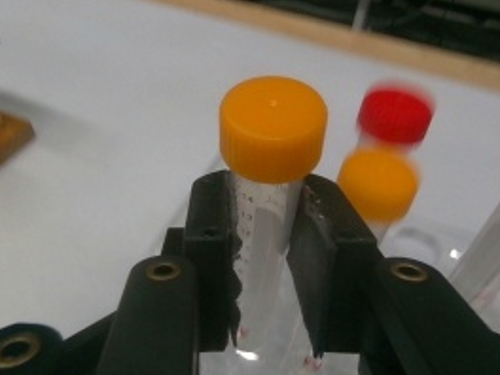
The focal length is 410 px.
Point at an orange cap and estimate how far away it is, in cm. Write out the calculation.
Location: (273, 112)
Edges: (273, 76), (273, 182)
Span in pixels = 182 − 76 = 106 px
Physical span ≈ 1.7 cm
Distance = focal length × physical span / span in pixels = 410 × 1.7 / 106 = 6.6 cm
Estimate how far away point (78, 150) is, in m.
0.296
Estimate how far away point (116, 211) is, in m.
0.257
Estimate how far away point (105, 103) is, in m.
0.337
